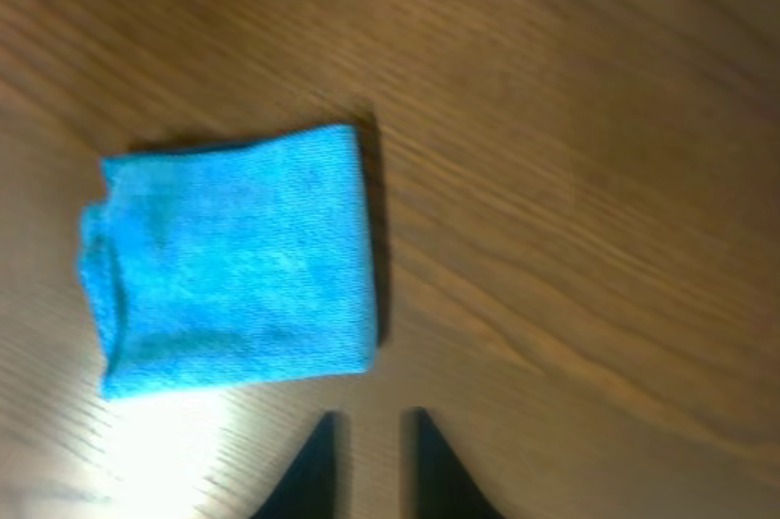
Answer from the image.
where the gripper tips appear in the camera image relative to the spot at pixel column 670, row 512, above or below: Above.
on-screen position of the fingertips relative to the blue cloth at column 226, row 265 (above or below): Below.
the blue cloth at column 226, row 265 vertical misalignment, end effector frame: 36 mm down.
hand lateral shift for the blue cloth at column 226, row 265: 75 mm left.
